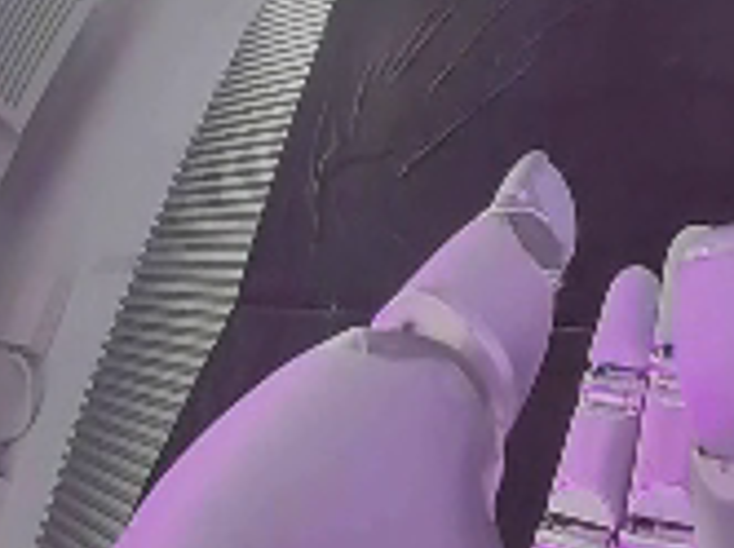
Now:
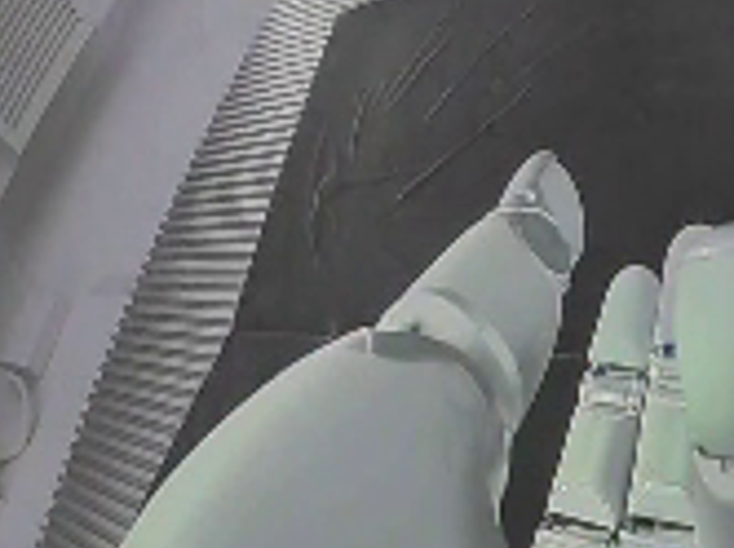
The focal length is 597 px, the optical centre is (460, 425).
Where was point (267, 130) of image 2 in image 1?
[270, 105]
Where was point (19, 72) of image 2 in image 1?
[19, 52]
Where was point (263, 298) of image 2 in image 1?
[265, 275]
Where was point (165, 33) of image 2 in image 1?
[165, 9]
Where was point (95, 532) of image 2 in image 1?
[100, 510]
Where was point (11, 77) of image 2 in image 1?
[10, 57]
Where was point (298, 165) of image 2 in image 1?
[301, 140]
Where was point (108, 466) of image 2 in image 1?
[113, 444]
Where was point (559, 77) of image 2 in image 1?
[562, 50]
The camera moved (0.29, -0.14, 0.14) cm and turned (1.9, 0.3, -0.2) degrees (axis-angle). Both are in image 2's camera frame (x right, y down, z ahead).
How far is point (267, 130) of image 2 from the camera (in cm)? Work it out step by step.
Match in image 1: (270, 105)
Lens distortion: too large to triangulate
Depth: about 129.1 cm
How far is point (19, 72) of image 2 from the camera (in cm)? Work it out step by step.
Match in image 1: (19, 52)
Lens distortion: too large to triangulate
Depth: about 131.4 cm
